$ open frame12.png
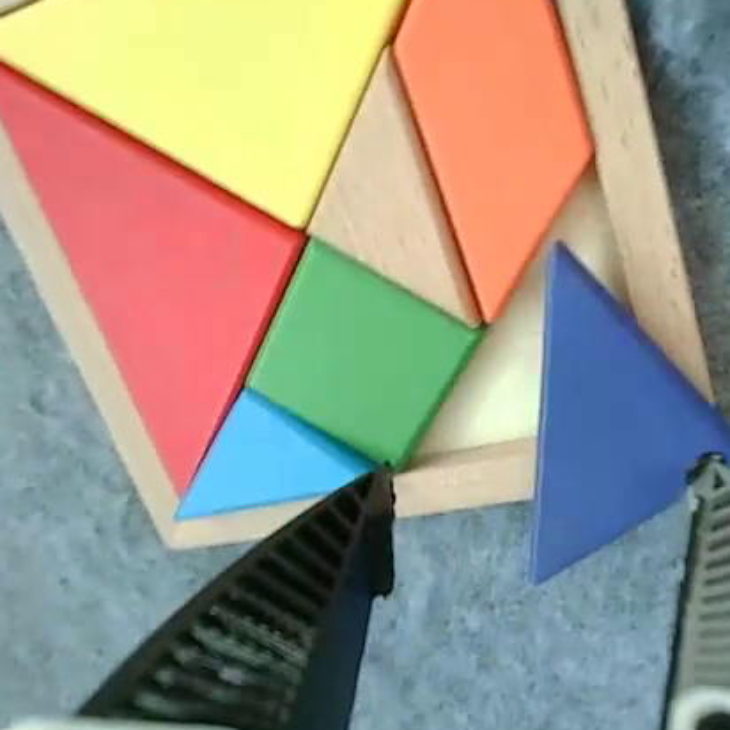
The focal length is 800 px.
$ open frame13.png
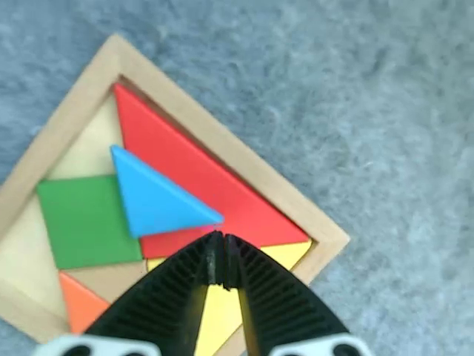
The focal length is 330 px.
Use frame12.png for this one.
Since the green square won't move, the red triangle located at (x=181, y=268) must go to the right in the image to meet it.
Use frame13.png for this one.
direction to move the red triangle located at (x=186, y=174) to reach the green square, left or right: left
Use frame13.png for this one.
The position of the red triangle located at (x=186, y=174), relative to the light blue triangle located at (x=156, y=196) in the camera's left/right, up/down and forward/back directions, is 1.0 cm to the right, 0.8 cm up and 0.4 cm forward.
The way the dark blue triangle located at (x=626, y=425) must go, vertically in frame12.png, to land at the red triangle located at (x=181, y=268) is up.
